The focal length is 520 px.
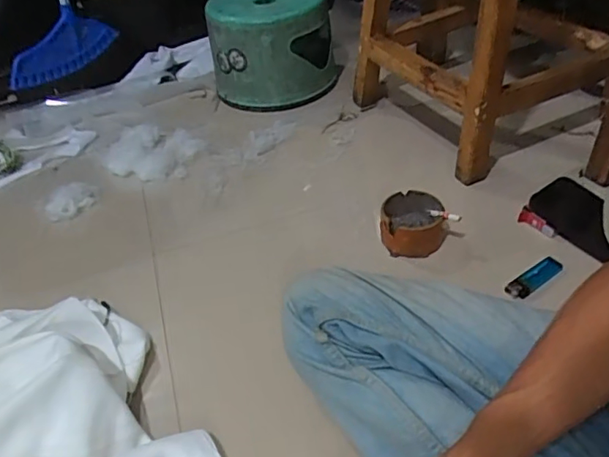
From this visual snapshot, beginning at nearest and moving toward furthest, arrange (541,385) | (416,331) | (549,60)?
(541,385), (416,331), (549,60)

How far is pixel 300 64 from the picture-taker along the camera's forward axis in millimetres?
1003

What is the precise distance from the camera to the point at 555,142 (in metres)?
0.884

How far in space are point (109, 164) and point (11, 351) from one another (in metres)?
0.464

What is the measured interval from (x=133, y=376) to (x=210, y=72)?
0.813m

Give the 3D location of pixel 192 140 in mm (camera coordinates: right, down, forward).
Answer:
(-201, -159, 937)

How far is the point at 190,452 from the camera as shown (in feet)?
1.594

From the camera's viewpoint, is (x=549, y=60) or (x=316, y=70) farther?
(x=549, y=60)

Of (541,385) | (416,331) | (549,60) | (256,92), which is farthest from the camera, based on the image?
(549,60)

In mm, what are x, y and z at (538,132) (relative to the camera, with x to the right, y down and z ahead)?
(411, -168, 913)

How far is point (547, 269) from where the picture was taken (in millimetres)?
645

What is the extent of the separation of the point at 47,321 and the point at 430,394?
0.427 meters

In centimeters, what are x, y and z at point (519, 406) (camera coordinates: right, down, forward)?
(15.7, 13.0, 37.9)

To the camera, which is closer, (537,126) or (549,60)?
(537,126)

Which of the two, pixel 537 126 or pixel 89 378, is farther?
pixel 537 126

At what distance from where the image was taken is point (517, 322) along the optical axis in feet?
1.512

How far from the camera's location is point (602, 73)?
828 mm

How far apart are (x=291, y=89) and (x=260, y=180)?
0.247 metres

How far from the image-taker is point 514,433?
37.4cm

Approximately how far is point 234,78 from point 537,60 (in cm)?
71.3

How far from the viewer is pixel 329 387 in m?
0.484

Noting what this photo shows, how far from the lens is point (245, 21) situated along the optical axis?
0.965m

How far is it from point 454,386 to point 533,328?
0.285 feet
